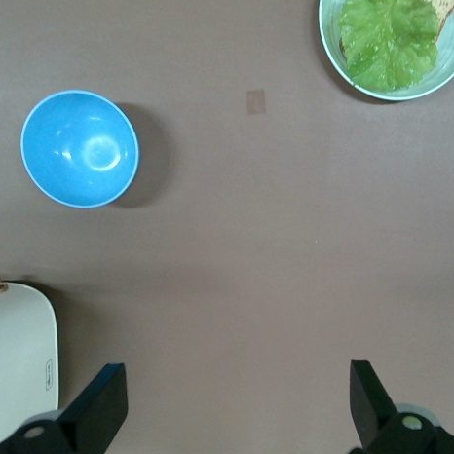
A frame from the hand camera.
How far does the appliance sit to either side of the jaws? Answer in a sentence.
The off-center distance of the appliance from the gripper centerline is 28.7 centimeters left.
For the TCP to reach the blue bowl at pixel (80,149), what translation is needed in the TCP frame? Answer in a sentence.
Getting the fingertips onto the blue bowl at pixel (80,149) requires moving 22.5 centimeters left, 13.2 centimeters up and 32.7 centimeters forward.
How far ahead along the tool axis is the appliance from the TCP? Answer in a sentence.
The gripper's remaining advance to be level with the appliance is 25.5 centimeters.
